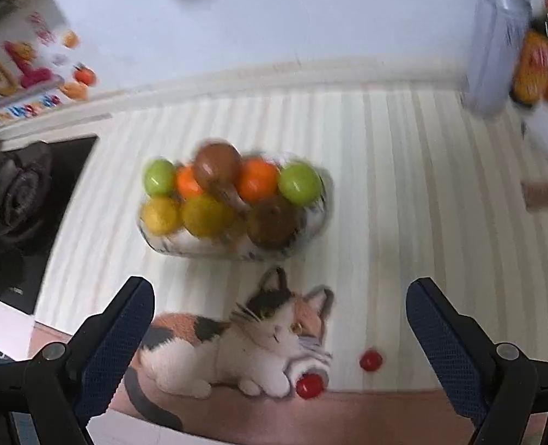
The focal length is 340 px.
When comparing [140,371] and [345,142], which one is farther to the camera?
[345,142]

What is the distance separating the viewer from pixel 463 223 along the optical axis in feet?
1.32

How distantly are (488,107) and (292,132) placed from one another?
333 millimetres

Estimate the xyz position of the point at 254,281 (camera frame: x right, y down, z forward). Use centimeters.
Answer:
(-2.6, 7.7, 43.4)

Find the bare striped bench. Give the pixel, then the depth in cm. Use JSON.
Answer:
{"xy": [444, 209], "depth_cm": 41.7}

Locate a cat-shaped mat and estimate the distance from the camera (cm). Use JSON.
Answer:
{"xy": [237, 340], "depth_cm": 40.2}

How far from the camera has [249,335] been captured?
40.3cm

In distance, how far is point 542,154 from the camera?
40.8 centimetres

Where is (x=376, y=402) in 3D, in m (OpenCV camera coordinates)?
(0.114, 0.208, 0.333)

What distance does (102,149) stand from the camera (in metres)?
0.63

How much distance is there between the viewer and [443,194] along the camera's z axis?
0.43m

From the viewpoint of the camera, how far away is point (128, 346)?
0.09 metres

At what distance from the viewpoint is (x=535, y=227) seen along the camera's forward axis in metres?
0.37

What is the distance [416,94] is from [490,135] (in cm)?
14.9

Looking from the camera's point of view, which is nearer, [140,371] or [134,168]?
[140,371]

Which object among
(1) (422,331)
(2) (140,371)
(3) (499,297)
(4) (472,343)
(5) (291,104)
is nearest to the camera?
(4) (472,343)

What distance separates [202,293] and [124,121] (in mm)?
438

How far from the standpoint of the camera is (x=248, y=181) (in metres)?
0.44

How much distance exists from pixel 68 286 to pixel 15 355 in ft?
0.64
